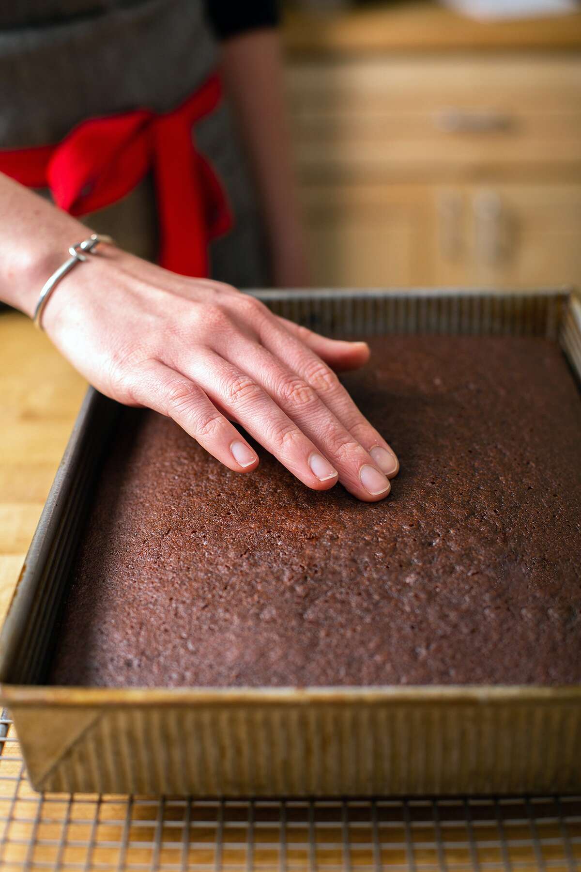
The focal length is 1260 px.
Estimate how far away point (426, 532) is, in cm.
59.5
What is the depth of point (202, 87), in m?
0.91
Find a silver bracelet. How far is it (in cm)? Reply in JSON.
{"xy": [65, 270], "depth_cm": 67.6}
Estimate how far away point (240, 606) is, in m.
0.56
